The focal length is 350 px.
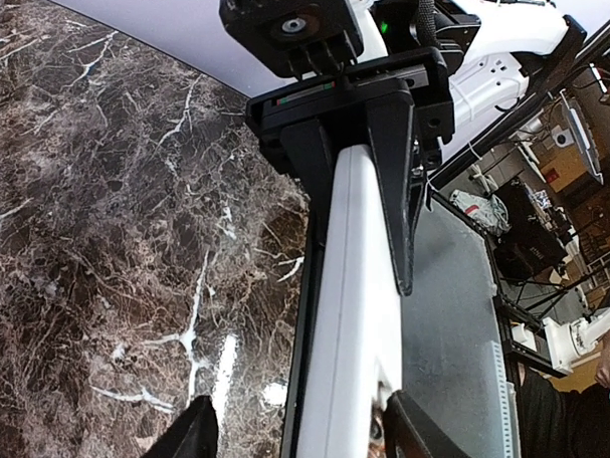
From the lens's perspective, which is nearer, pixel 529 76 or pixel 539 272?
pixel 529 76

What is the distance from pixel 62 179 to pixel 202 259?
174 mm

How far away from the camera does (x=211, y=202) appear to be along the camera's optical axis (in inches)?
15.53

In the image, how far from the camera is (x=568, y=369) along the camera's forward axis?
0.714 meters

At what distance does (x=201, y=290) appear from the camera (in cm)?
32.9

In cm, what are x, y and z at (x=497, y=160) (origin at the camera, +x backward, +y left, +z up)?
(-381.1, -242.2, 85.5)

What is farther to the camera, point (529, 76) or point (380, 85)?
point (529, 76)

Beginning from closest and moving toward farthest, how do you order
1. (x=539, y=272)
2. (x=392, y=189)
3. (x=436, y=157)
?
1. (x=392, y=189)
2. (x=436, y=157)
3. (x=539, y=272)

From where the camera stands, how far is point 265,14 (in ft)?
0.264

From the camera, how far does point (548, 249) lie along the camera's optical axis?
2934 millimetres

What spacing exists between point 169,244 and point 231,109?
268mm

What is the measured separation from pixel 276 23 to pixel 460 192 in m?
3.373

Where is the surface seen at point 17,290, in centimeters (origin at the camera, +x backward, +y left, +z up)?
(-21.7, 24.2, -5.3)

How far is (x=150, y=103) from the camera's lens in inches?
16.38

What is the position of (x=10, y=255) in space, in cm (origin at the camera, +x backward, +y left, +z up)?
(-22.5, 25.8, -2.4)

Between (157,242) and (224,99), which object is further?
(224,99)

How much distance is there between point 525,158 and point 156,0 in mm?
4285

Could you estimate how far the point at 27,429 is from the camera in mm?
169

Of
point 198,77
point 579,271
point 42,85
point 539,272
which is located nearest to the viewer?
point 42,85

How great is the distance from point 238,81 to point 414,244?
1.427ft

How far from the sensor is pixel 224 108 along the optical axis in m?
0.500

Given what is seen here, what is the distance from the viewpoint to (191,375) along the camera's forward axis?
10.91 inches

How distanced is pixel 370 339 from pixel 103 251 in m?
0.292
